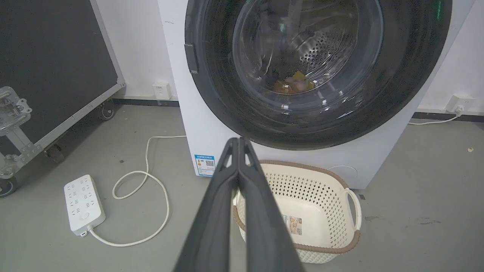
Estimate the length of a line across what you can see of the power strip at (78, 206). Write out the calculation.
True span: about 10.6 cm
Edges: (67, 211), (99, 200)
Apparent span = sqrt((99 - 67)^2 + (211 - 200)^2) = 34 px
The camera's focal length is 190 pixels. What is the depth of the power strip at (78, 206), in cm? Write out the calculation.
Depth = focal length * true span / apparent span = 190 * 10.6 / 34 = 59.2 cm
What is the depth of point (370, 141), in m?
0.513
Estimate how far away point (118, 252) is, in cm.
52.2
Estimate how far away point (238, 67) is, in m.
0.453
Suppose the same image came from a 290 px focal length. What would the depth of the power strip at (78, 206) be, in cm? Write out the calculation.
Depth = focal length * true span / apparent span = 290 * 10.6 / 34 = 90.4 cm
